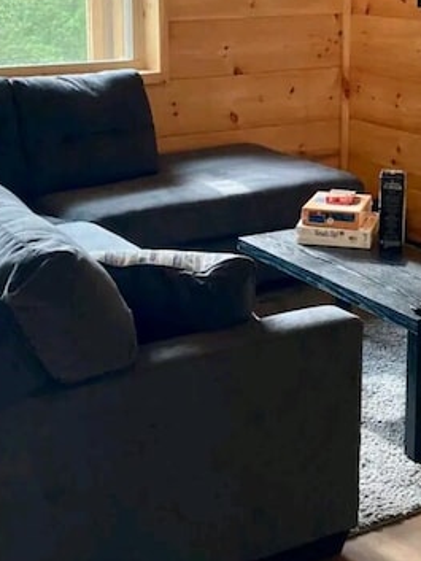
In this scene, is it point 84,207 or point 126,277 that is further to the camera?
point 84,207

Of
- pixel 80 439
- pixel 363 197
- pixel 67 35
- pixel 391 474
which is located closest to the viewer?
pixel 80 439

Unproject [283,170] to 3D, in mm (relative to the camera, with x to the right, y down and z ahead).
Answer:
(293, -440, 4357)

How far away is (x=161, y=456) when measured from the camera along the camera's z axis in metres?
2.26

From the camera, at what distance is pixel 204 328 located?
7.63 ft

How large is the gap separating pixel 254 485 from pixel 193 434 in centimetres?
22

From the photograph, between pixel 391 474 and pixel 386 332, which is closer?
pixel 391 474

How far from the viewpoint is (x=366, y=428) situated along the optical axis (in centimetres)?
322

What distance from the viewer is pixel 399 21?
15.8ft

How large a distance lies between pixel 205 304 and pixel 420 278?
1.09 meters

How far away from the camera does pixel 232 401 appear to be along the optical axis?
90.7 inches

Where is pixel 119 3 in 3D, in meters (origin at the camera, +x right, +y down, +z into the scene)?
(-0.40, -1.22, 4.74)

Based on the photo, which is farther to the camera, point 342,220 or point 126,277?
point 342,220

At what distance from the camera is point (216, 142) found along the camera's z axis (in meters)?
5.00

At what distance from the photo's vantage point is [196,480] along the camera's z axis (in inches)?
91.3

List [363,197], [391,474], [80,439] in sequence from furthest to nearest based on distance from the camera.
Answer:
[363,197] > [391,474] > [80,439]

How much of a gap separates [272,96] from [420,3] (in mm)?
859

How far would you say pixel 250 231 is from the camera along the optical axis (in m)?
4.11

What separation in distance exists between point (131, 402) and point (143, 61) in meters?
2.89

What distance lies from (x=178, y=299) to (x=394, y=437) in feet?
3.64

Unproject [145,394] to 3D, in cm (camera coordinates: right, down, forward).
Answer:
(-13, 22, 219)

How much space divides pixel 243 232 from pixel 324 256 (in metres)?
0.75

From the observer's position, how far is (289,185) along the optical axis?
4192 millimetres
